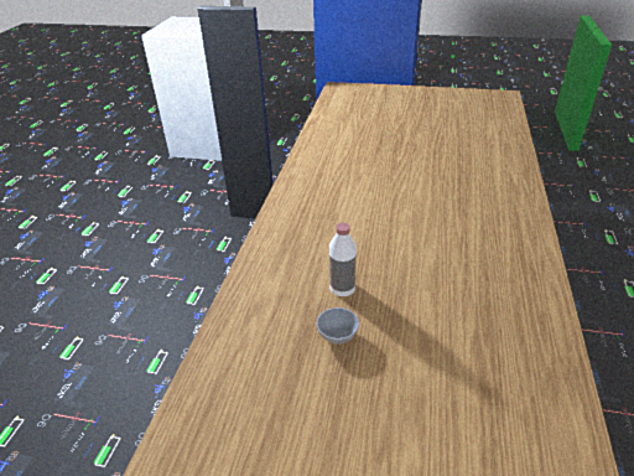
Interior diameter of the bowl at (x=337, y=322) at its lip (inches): 3.3
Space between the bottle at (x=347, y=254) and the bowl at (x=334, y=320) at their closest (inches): 3.0
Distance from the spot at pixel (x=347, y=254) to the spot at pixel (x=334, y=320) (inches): 5.7
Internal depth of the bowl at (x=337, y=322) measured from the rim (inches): 1.5
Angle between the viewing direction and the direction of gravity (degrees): 52
